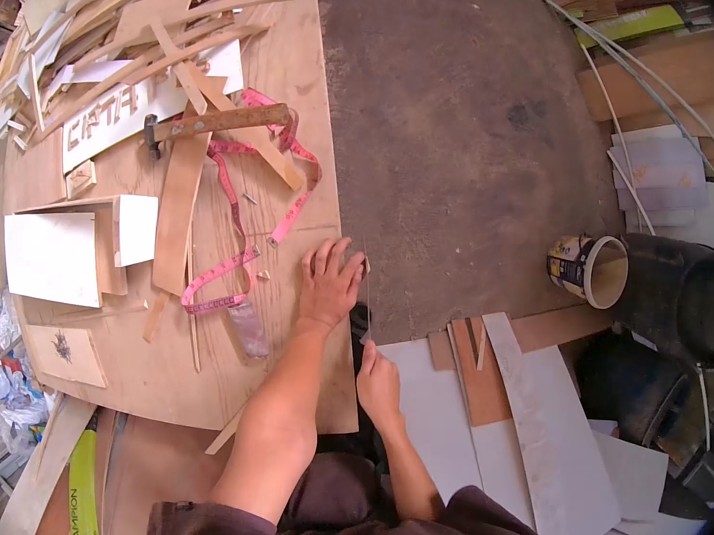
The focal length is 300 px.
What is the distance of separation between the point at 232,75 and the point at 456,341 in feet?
4.19

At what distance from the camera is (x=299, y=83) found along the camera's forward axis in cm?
44.6

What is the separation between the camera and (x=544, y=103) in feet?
3.86

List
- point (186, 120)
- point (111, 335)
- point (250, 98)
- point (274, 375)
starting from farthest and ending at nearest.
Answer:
point (111, 335) → point (250, 98) → point (186, 120) → point (274, 375)

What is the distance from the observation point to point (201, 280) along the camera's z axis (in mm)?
496

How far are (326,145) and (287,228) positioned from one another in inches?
6.26

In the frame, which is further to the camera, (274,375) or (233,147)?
(233,147)

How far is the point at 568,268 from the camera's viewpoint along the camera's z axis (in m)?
1.12

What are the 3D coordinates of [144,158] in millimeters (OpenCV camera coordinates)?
(-425, -220, 450)

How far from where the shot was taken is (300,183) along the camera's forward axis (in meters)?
0.47

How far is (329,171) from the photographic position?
1.587 feet

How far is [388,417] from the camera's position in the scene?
40.6cm

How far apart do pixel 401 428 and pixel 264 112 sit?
1.678ft

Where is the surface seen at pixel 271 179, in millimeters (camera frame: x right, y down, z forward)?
(-147, -153, 483)

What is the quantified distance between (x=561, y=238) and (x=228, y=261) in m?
1.47

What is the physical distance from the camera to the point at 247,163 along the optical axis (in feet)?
1.55

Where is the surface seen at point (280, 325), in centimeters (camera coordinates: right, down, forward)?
(-13.8, 10.6, 52.0)

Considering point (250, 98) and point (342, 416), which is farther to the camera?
point (342, 416)

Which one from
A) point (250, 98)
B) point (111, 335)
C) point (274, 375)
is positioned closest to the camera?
point (274, 375)

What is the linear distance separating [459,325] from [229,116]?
126.7cm

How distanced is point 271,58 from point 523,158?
128.5 centimetres

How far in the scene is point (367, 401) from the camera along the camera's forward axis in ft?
1.40

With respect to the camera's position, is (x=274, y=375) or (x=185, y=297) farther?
(x=185, y=297)
